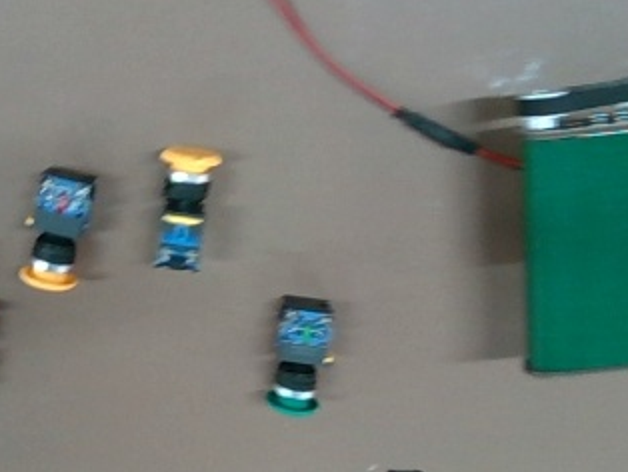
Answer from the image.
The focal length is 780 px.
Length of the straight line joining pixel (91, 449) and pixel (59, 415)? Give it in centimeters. About 3.6 centimeters
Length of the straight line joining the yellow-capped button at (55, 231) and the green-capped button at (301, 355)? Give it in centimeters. About 18.5 centimeters
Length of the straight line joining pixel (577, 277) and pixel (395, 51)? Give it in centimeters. About 18.1 centimeters
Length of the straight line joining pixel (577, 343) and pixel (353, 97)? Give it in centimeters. About 20.9 centimeters
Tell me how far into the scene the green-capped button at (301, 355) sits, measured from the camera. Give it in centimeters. About 53.6 centimeters
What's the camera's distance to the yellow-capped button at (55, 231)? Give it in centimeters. About 49.5 centimeters
